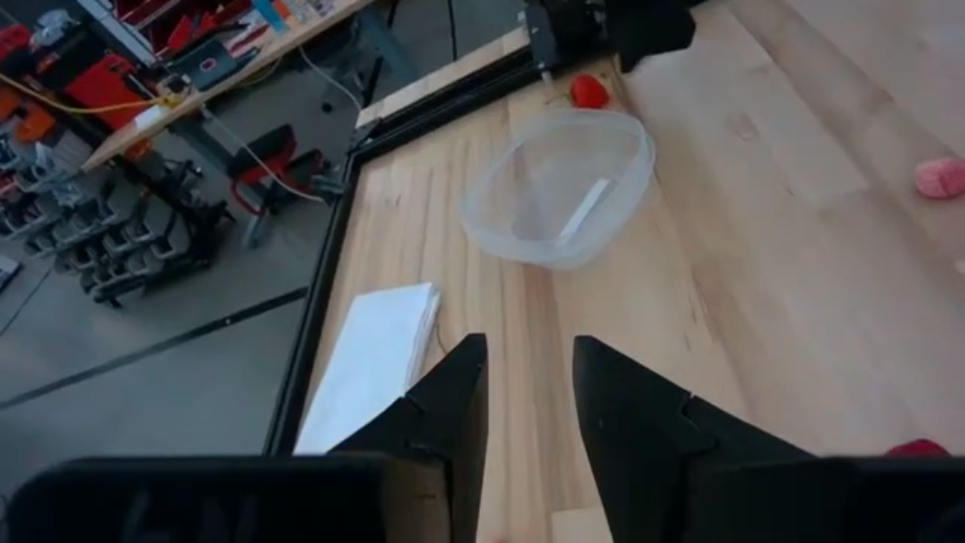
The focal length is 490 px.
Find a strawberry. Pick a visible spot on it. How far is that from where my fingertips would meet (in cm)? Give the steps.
Where the fingertips would meet: at (531, 361), depth: about 11.0 cm
Strawberry: at (587, 91), depth: about 54.4 cm
Ahead = object depth - fingertip depth = 54.4 - 11.0 = 43.4 cm
Right of the fingertips: about 10.3 cm
Down from the fingertips: about -22.6 cm
Straight-line distance = sqrt(ahead^2 + right^2 + down^2) = sqrt(43.4^2 + 10.3^2 + (-22.6)^2) = 50.0 cm
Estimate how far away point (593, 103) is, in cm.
54.5
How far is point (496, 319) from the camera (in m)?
0.438
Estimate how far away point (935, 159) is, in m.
0.336
